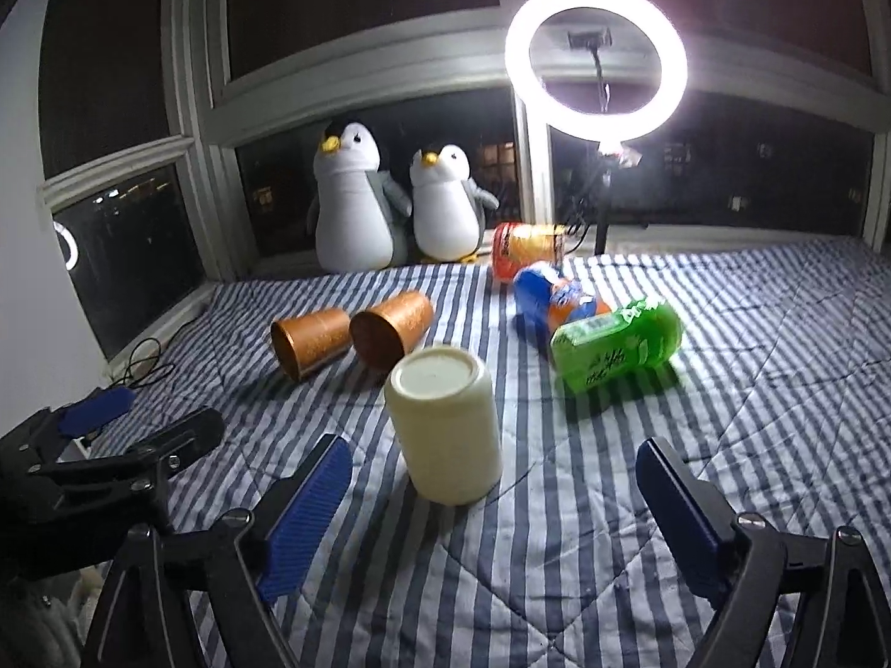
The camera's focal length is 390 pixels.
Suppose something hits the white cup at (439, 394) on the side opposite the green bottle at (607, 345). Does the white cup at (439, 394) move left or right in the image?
right
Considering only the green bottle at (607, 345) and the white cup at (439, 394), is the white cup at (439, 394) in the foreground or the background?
the foreground
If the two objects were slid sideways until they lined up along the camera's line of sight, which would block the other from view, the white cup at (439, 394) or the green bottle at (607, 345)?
the white cup
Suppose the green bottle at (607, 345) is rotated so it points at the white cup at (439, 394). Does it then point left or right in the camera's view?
left
